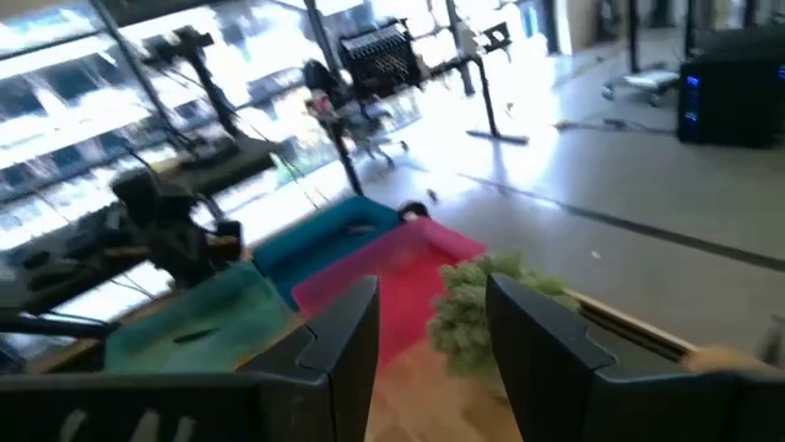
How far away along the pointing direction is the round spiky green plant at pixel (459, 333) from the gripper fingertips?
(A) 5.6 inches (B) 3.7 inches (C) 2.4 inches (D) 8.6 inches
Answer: D
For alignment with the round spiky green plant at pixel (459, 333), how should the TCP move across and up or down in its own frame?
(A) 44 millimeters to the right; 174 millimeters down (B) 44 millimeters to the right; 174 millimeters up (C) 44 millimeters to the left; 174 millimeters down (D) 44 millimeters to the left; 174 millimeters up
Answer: A
